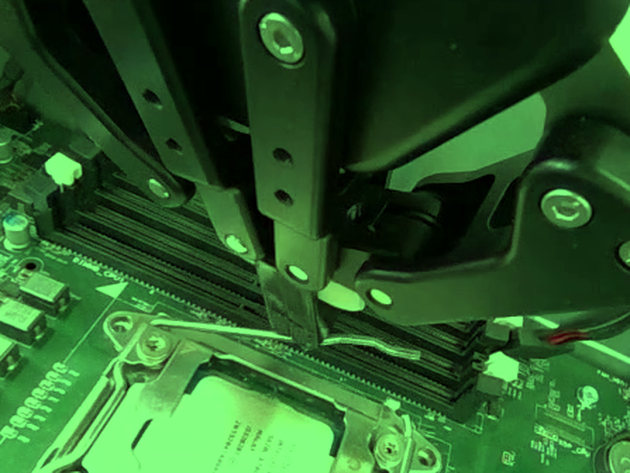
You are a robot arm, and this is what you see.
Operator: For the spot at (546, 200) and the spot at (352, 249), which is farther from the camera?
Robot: the spot at (352, 249)
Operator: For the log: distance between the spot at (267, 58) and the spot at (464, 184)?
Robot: 0.059 m
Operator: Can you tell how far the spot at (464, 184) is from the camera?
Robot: 0.115 m
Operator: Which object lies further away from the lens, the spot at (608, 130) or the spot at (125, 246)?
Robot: the spot at (125, 246)
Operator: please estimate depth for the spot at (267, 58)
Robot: 0.071 m
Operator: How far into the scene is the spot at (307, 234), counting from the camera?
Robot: 0.103 m
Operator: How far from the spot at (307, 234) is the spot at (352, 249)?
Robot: 0.015 m
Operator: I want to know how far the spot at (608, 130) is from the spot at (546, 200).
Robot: 0.011 m
